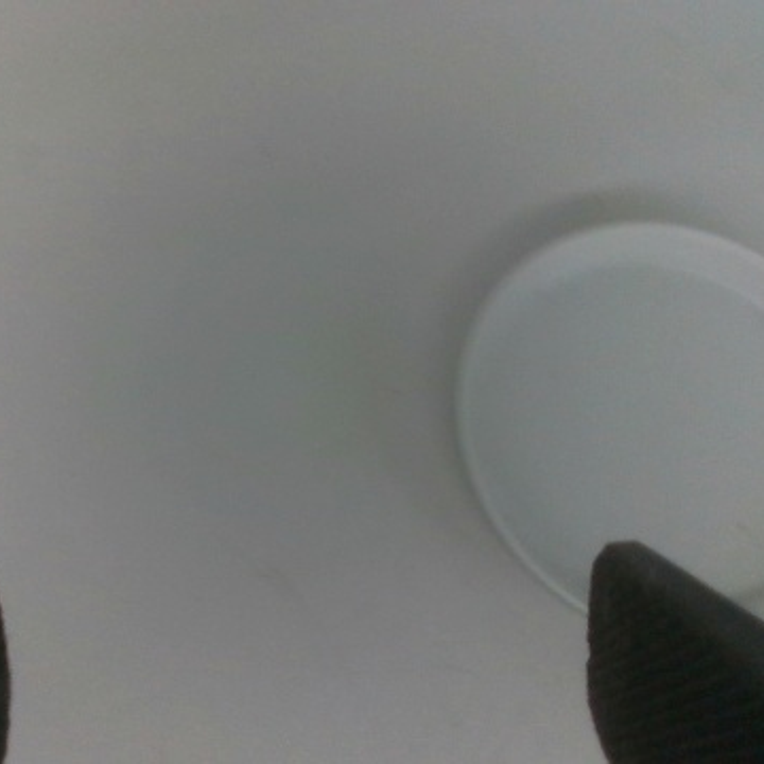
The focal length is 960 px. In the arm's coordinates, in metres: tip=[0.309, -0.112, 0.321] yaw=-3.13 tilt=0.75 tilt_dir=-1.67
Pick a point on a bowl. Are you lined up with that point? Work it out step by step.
Bowl: at (675, 414)
Going straight down, the gripper lands at: (227, 725)
Error right in the image: about 0.213 m
Error up in the image: about 0.135 m
Image right, in the arm's axes = (cos(yaw), sin(yaw)) = (cos(-3.13), sin(-3.13)) = (-1.000, -0.012)
Image up, in the arm's axes = (-sin(yaw), cos(yaw)) = (0.012, -1.000)
Move = error right * image right + error up * image up = 0.213 * (-1.000, -0.012) + 0.135 * (0.012, -1.000) = (-0.211, -0.138) m
New position = tip + move = (0.309, -0.112) + (-0.211, -0.138) = (0.098, -0.250) m
Length of the move = sqrt((-0.211)^2 + (-0.138)^2) = 0.252 m
Lined up (within 0.02 m)? 0.252 >= 0.02, so no
